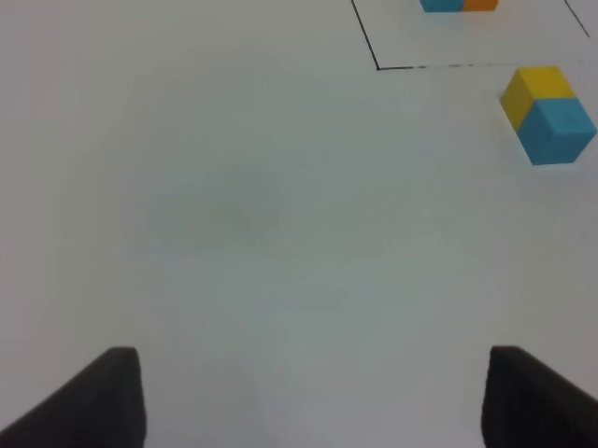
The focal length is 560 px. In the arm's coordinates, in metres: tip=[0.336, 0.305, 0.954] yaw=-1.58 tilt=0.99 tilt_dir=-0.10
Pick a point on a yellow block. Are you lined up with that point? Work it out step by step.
Yellow block: pixel (533, 84)
Where the gripper would land, going straight down: below the image
Error right in the image ≈ 0.222 m
Error up in the image ≈ 0.323 m
Image right, in the arm's axes = (cos(yaw), sin(yaw)) = (cos(-1.58), sin(-1.58)) = (-0.009, -1.000)
Image up, in the arm's axes = (-sin(yaw), cos(yaw)) = (1.000, -0.009)
Move = error right · image right + error up · image up = 0.222 · (-0.009, -1.000) + 0.323 · (1.000, -0.009) = (0.321, -0.225) m
Goal = tip + move = (0.336, 0.305) + (0.321, -0.225) = (0.657, 0.080) m
Length of the move = √(0.321² + (-0.225)²) = 0.392 m
Lined up (within 0.02 m)? 0.392 ≥ 0.02, so no
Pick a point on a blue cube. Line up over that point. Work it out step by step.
Blue cube: pixel (557, 128)
Where the gripper would land, going straight down: below the image
Error right in the image ≈ 0.229 m
Error up in the image ≈ 0.270 m
Image right, in the arm's axes = (cos(yaw), sin(yaw)) = (cos(-1.58), sin(-1.58)) = (-0.009, -1.000)
Image up, in the arm's axes = (-sin(yaw), cos(yaw)) = (1.000, -0.009)
Move = error right · image right + error up · image up = 0.229 · (-0.009, -1.000) + 0.270 · (1.000, -0.009) = (0.268, -0.231) m
Goal = tip + move = (0.336, 0.305) + (0.268, -0.231) = (0.604, 0.074) m
Length of the move = √(0.268² + (-0.231)²) = 0.354 m
Lined up before moving (within 0.02 m)? 0.354 ≥ 0.02, so no
